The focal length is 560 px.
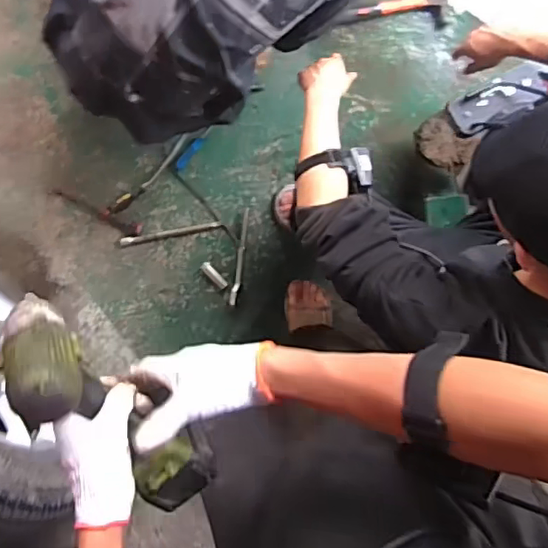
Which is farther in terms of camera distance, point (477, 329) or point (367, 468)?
point (477, 329)

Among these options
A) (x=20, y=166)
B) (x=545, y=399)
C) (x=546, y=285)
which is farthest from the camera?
(x=20, y=166)

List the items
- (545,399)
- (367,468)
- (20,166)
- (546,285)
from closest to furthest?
(545,399), (367,468), (546,285), (20,166)

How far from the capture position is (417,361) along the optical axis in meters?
0.426

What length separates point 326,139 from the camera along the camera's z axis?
0.885 metres

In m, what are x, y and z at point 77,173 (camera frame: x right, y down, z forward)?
(-0.484, -0.249, 1.294)

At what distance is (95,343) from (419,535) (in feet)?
3.359

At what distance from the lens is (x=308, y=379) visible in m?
0.457

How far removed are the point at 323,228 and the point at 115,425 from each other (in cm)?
44.1

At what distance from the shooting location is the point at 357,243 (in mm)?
804

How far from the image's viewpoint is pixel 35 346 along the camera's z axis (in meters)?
0.430

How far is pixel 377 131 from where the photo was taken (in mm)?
1329

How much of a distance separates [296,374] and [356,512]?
0.497 feet

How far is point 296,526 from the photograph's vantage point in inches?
21.03

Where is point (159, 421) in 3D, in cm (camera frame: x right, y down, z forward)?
(-9.9, 12.5, 47.4)

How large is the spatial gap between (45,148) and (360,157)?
30.52 inches

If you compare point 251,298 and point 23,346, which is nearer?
point 23,346

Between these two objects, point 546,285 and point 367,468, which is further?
point 546,285

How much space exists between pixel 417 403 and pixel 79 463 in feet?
0.903

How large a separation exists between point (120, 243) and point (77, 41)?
1.775 feet

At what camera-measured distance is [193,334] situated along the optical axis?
1.350m

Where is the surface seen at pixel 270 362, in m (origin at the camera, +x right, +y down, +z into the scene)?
(-0.006, 0.071, 0.468)

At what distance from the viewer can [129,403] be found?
0.489 meters
